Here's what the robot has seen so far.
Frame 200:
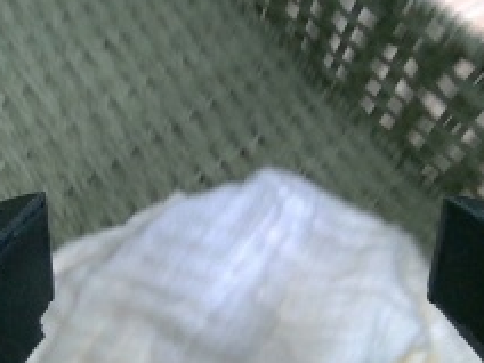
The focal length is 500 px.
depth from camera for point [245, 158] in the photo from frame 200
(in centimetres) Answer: 19.7
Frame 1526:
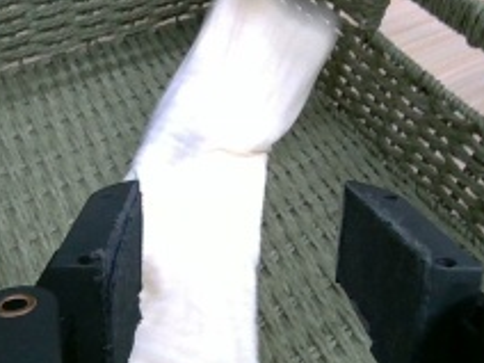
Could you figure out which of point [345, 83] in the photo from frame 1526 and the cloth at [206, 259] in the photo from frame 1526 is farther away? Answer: point [345, 83] in the photo from frame 1526
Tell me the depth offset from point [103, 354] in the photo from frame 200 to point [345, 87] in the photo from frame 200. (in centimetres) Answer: 5.5
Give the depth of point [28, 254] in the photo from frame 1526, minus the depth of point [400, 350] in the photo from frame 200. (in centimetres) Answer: 10.5
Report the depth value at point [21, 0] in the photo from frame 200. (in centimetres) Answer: 22.1
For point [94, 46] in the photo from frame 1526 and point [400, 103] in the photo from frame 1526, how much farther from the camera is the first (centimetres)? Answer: 7.2
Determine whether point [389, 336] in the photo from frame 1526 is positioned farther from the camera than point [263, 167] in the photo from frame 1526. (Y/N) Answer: N
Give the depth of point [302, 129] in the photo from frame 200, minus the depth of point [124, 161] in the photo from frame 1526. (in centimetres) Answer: -9.8
